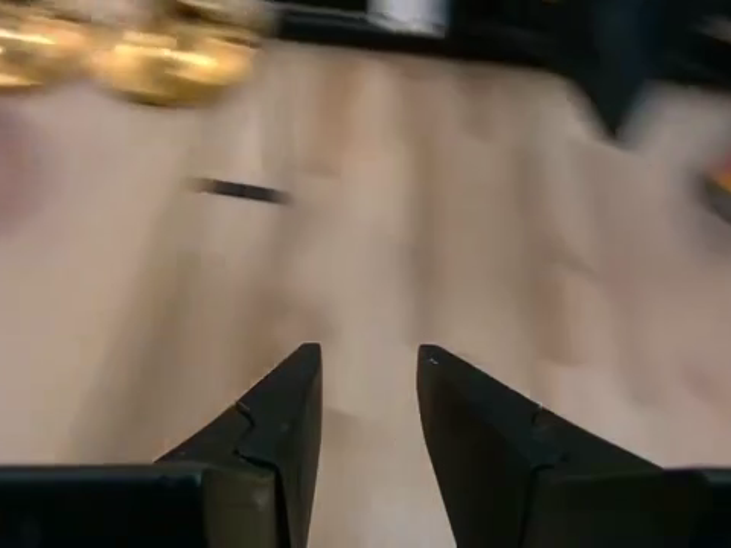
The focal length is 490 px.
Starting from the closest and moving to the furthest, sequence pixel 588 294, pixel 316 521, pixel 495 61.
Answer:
pixel 316 521 → pixel 588 294 → pixel 495 61

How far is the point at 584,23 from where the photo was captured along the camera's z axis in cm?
26.5

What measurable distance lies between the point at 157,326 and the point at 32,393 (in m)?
0.079

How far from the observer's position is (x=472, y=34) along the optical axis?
44.2 centimetres

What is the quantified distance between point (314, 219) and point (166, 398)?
15.5cm

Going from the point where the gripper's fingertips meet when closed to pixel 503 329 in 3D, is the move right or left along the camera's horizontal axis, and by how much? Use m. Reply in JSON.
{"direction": "right", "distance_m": 0.087}

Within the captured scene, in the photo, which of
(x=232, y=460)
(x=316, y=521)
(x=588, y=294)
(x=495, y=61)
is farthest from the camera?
(x=495, y=61)

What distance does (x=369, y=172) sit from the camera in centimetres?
37.9

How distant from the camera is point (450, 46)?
448 millimetres

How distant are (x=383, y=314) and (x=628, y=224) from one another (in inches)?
8.00

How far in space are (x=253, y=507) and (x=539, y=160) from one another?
0.403 meters

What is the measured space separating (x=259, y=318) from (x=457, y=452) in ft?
0.794

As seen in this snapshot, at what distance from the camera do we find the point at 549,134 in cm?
42.0

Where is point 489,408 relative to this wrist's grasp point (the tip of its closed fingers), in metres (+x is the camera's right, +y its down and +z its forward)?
(0.017, 0.000, -0.034)

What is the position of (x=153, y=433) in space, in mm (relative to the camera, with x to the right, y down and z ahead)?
(-120, 90, 268)

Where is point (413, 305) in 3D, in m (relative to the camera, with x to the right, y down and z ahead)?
(0.031, 0.021, 0.328)

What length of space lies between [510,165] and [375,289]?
159 mm

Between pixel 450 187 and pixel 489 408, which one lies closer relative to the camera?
pixel 489 408

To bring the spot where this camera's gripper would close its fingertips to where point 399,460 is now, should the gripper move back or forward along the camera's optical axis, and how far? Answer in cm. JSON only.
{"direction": "forward", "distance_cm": 17.0}

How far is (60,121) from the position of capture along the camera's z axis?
372 mm

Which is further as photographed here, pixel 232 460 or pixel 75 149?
pixel 75 149

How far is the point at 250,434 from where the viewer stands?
6.5 cm

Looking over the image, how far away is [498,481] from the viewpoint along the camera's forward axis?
0.070 meters

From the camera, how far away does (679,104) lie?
17.92 inches

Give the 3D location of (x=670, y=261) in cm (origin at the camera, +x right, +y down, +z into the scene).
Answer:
(21.8, -0.9, 36.9)

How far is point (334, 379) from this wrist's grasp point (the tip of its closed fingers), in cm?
19.4

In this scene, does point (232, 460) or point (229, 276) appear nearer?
point (232, 460)
